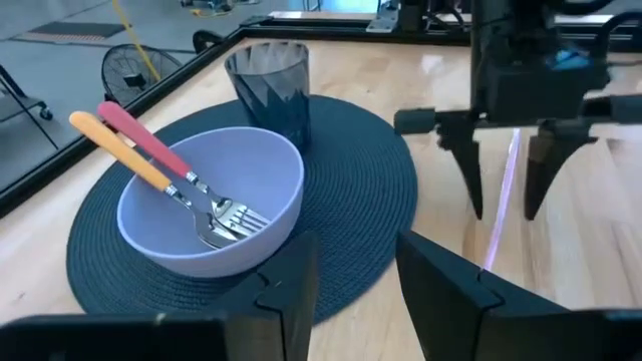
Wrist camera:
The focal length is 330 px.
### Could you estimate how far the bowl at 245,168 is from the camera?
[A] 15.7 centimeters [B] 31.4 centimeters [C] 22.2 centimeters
B

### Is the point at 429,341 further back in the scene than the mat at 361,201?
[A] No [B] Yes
A

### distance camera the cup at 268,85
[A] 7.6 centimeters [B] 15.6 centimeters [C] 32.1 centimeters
C

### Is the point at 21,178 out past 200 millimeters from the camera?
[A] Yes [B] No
A

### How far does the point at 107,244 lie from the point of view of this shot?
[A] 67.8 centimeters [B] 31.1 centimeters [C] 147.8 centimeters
B

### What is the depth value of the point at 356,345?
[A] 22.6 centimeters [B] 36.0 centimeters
A

